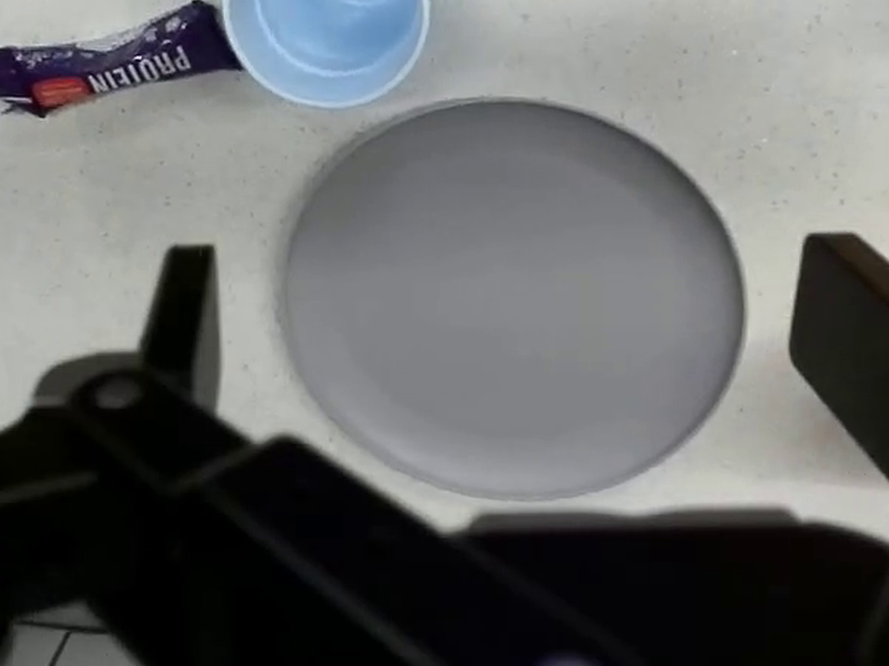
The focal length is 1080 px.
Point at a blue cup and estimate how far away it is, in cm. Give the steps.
Location: (327, 6)
Edges: (222, 7), (427, 7)
Size in the image = 427 - 222 = 205 px
Actual size ≈ 9.4 cm
Depth = focal length × actual size / size in the image = 1080 × 9.4 / 205 = 49.5 cm
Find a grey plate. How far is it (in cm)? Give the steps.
Location: (518, 297)
Edges: (277, 300), (744, 300)
Size in the image = 744 - 277 = 467 px
Actual size ≈ 26.6 cm
Depth = focal length × actual size / size in the image = 1080 × 26.6 / 467 = 61.5 cm
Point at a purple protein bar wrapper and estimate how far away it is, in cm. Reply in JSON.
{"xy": [111, 61], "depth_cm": 59.8}
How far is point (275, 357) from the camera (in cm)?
68.1
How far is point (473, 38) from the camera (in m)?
0.579
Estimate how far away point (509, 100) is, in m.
0.587
